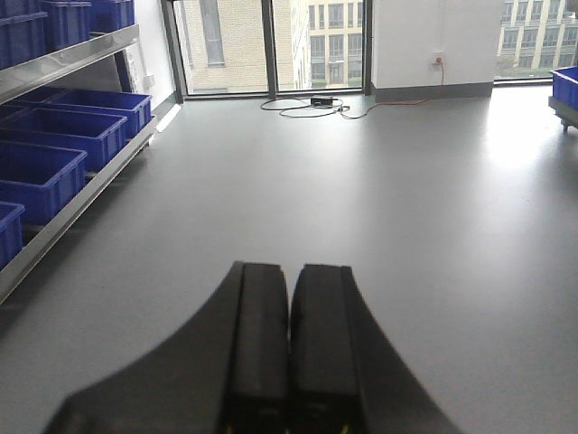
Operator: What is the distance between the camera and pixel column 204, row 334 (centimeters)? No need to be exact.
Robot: Looks like 10 centimeters.
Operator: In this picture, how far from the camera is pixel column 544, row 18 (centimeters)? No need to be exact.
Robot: It's about 343 centimeters away.
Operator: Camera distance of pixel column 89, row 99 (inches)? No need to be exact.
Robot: That's 103 inches.
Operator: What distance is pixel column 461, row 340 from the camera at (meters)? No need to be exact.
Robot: The camera is 1.29 meters from pixel column 461, row 340.
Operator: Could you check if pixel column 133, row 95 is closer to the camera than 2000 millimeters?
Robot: Nope
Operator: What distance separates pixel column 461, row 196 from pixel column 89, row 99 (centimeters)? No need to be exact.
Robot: Somewhere around 207 centimeters.
